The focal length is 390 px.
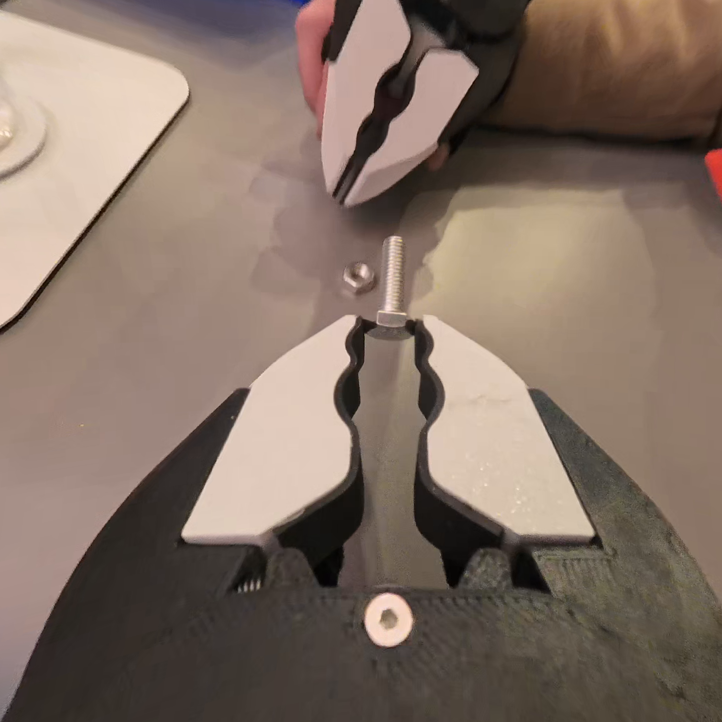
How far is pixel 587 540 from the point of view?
0.060m

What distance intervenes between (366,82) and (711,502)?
0.273 metres

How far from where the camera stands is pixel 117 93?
249mm

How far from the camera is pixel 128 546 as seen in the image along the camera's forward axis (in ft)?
0.213

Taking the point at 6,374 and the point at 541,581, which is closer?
the point at 541,581

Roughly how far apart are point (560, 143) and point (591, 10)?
87 mm

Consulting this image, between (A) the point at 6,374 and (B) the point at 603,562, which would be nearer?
(B) the point at 603,562

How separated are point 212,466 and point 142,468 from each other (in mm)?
105

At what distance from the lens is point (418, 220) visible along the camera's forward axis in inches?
9.66

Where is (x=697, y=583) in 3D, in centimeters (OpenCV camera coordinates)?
(5.0, 3.2, 5.3)

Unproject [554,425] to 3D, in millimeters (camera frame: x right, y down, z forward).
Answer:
(43, 14, 80)

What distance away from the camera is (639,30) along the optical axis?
249 millimetres

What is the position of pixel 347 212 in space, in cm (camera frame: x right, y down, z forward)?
(-0.6, -9.4, 23.9)

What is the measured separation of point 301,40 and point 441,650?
0.892ft

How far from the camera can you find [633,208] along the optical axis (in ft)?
0.936

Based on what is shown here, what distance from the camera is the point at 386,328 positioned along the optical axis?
0.434 feet

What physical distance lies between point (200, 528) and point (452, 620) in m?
0.042

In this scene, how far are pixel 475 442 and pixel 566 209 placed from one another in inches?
10.59

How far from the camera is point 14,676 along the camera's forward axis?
0.131 meters

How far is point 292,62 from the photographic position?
300mm

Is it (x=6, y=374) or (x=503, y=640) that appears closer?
(x=503, y=640)
